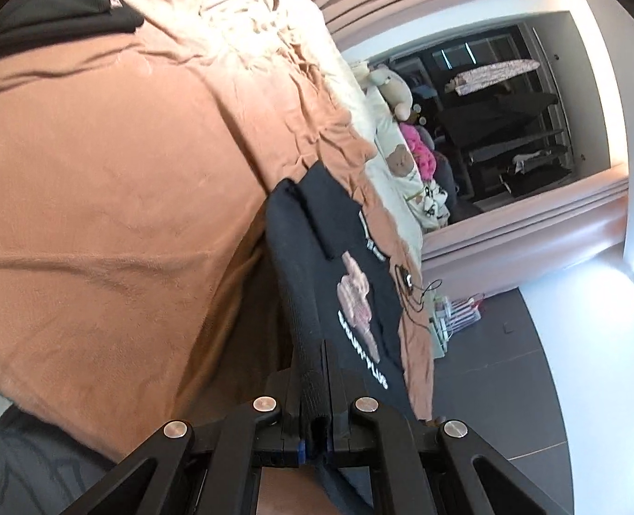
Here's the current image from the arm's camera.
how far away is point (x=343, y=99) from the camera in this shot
0.96 m

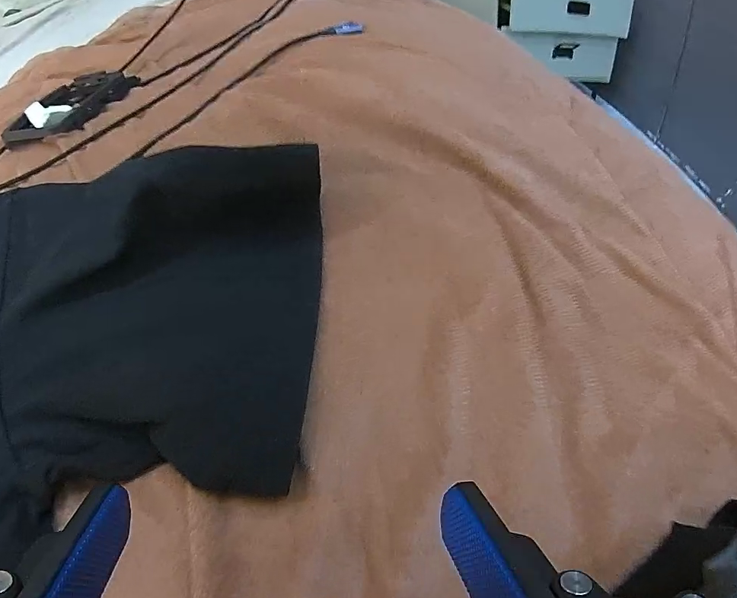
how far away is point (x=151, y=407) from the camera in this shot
0.18 m

